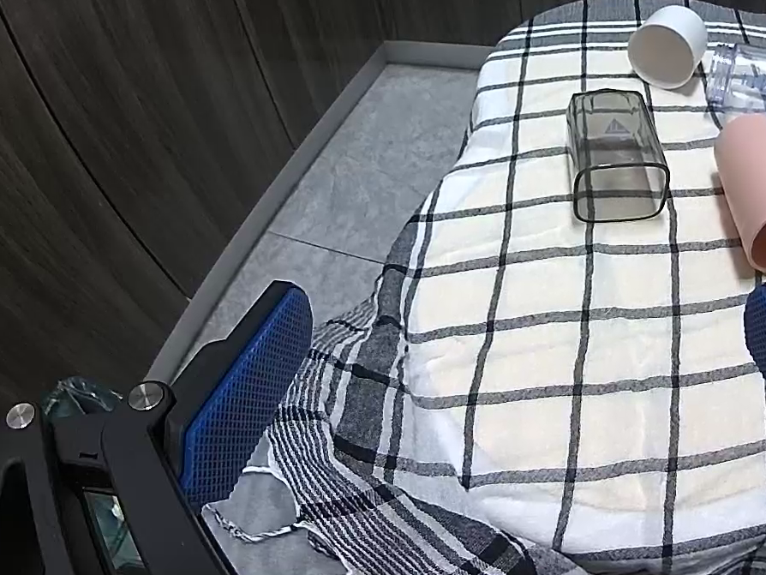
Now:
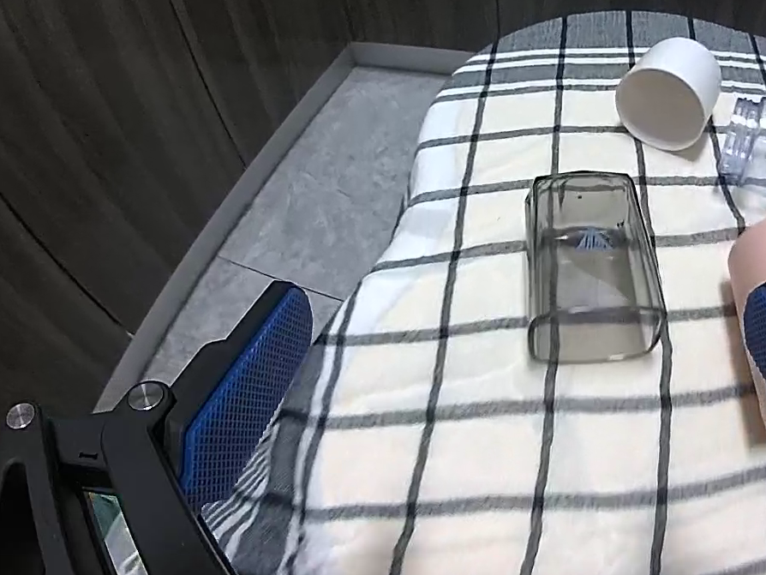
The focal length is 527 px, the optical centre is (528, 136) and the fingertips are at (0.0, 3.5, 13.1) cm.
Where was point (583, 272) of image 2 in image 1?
[609, 165]
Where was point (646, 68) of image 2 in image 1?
[650, 25]
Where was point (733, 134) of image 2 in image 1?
[715, 69]
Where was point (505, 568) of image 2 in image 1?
[562, 364]
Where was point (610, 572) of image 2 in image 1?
[641, 365]
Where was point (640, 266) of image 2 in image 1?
[651, 162]
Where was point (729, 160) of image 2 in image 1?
[714, 92]
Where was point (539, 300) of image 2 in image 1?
[579, 183]
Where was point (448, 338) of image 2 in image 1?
[512, 210]
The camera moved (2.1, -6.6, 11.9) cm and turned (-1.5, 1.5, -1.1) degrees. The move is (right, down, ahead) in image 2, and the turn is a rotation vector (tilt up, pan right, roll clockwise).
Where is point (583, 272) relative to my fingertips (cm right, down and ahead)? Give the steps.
Match in image 1: (609, 165)
Lens distortion: small
With the camera's turn undone = (609, 165) rotated by (1.5, -1.5, 1.1) degrees = (594, 153)
Shift in y = 153 − 272 = -119 px
Pixels from centre = 153 − 136 = 17 px
Depth = (focal length × move down − pixels from centre × move ahead) / shift = (527 × (-6.6) − 17 × 11.9) / (-119) = (-3478.2 − 202.3) / (-119) = -3680.5 / (-119) = 30.9 cm
Right of the camera ≈ 3.3 cm
Down from the camera ≈ 8.2 cm
Offset = (right, down, depth) − fingertips = (3.3, 8.2, 30.9) − (0.0, 3.5, 13.1) = (3.3, 4.7, 17.8) cm
Between the fingers? no
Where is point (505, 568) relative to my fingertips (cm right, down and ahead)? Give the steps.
Match in image 1: (562, 364)
Lens distortion: too large to triangulate
Estimated depth ≈ 18.0 cm
Right of the camera ≈ -1.1 cm
Down from the camera ≈ 19.7 cm
Offset = (right, down, depth) − fingertips = (-1.1, 19.7, 18.0) − (0.0, 3.5, 13.1) = (-1.1, 16.2, 4.9) cm
Between the fingers? no
